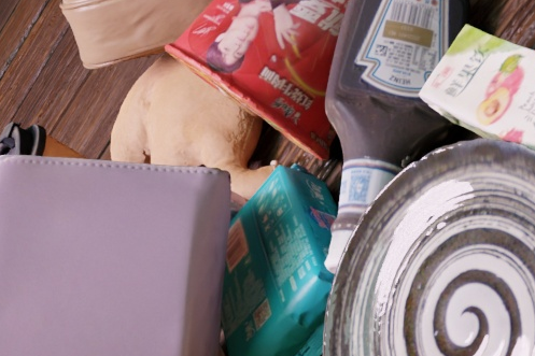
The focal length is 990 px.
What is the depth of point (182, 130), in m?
0.77
